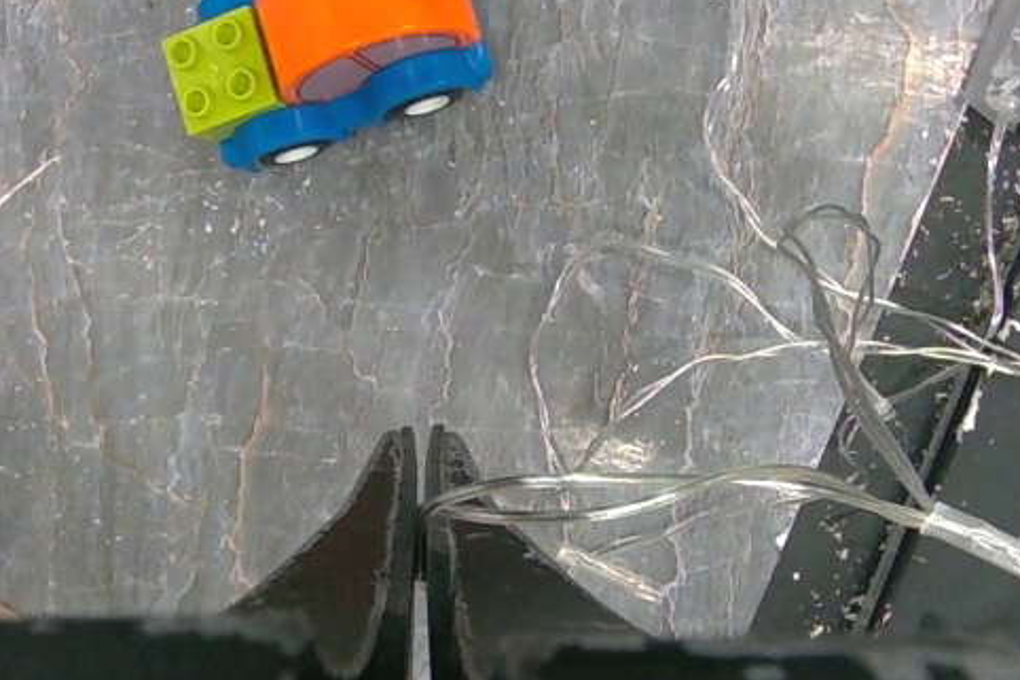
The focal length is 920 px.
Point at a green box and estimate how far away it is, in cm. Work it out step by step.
Location: (219, 64)
Opposite edges: (204, 24), (239, 126)
Span in the image = √((239 - 204)² + (126 - 24)²) = 108 px
Real span ≈ 3.4 cm
Depth = focal length × real span / span in the image = 920 × 3.4 / 108 = 29.0 cm
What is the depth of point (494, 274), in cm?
30.4
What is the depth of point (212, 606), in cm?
34.3
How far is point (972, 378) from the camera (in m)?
0.267
